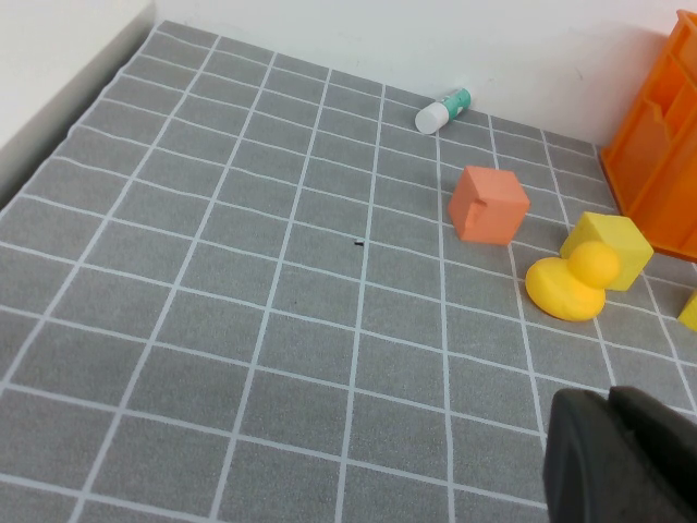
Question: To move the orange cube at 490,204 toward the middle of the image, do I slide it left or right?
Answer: left

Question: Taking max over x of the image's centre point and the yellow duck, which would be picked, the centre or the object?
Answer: the object

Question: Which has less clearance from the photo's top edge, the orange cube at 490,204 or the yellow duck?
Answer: the orange cube

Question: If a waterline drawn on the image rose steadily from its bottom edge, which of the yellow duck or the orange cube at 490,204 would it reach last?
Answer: the orange cube

